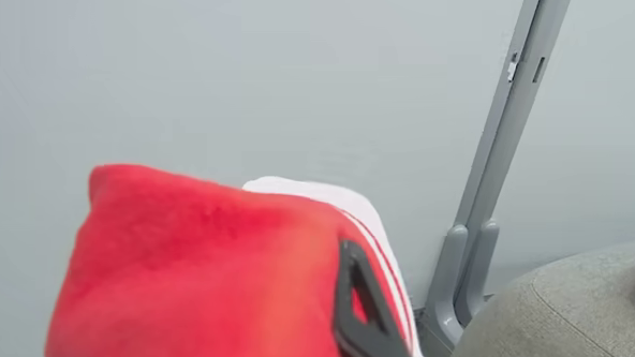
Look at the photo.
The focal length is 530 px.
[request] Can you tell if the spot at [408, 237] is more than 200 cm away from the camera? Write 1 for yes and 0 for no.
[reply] 0
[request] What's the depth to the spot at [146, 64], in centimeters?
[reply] 48.6 cm from the camera.
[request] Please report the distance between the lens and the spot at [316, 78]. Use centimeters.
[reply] 57.8 cm.
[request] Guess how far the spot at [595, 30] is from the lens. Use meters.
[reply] Roughly 0.752 m from the viewpoint.
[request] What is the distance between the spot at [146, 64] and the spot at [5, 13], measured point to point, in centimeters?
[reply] 11.7 cm
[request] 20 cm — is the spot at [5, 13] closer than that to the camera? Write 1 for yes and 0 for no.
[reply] 0
